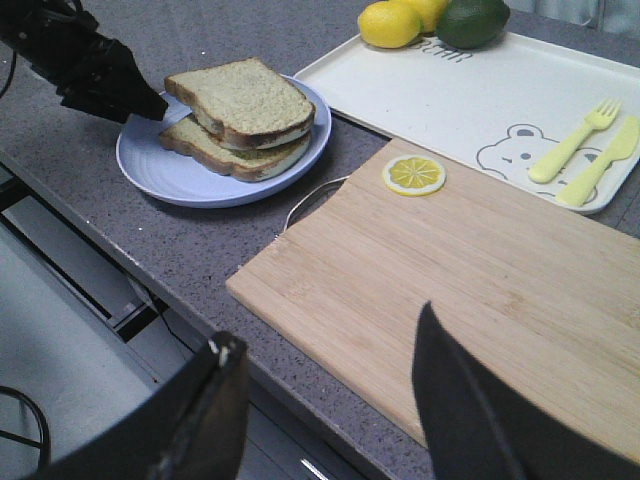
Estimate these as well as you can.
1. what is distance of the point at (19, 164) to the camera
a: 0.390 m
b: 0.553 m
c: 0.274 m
b
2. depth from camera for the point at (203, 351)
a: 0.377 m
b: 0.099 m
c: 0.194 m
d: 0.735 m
b
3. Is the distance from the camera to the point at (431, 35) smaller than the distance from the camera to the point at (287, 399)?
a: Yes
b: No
b
